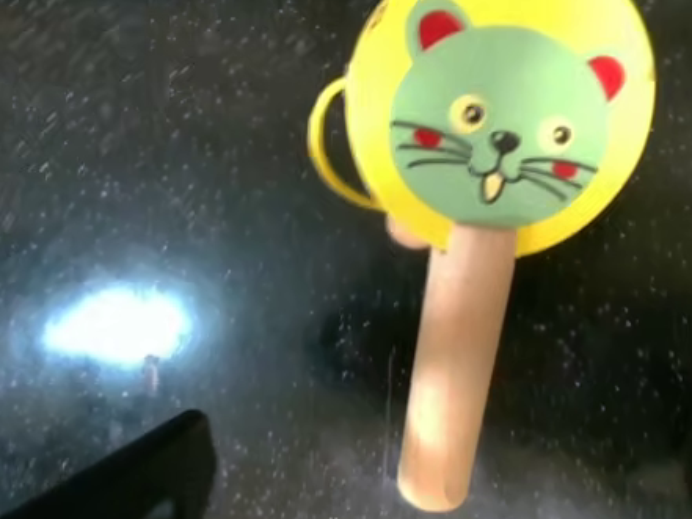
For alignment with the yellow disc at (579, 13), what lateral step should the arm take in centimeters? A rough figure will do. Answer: 2 cm to the right
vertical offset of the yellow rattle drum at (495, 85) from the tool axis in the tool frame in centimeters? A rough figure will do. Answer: 6 cm up
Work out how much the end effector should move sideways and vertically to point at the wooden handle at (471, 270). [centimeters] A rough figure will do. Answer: 1 cm to the right, then 3 cm up
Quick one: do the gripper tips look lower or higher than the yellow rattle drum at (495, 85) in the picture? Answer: lower
